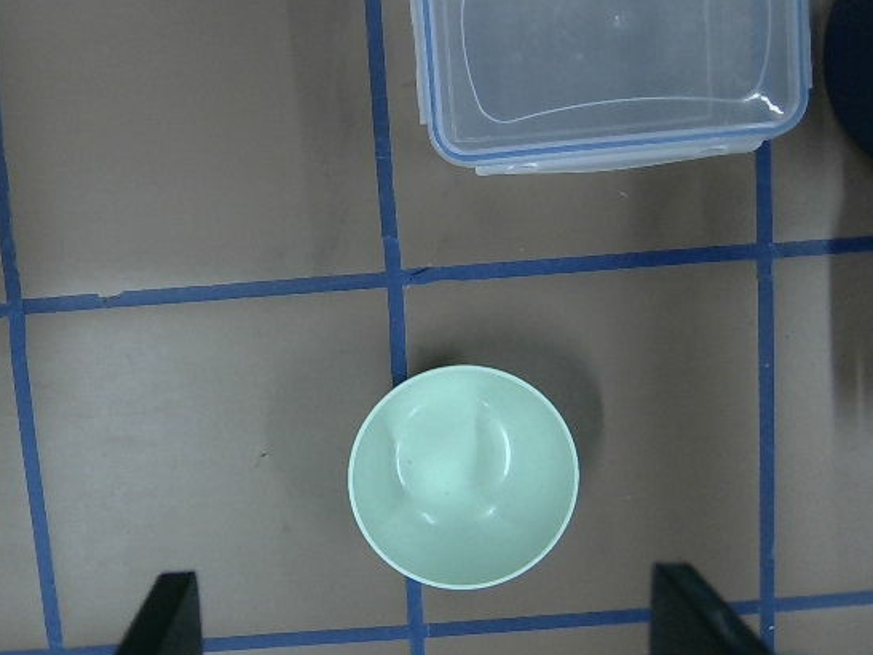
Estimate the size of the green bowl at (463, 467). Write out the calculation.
True span ≈ 13.5 cm
Edges: (348, 477), (578, 477)
Apparent span = 578 − 348 = 230 px
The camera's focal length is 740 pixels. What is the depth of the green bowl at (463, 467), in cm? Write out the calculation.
Distance from the camera = focal length × true span / apparent span = 740 × 13.5 / 230 = 43.4 cm
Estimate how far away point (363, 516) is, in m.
0.44
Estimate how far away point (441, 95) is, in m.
0.38
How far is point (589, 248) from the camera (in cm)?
47.0
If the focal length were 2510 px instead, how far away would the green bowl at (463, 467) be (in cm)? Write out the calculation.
Distance from the camera = focal length × true span / apparent span = 2510 × 13.5 / 230 = 147.3 cm
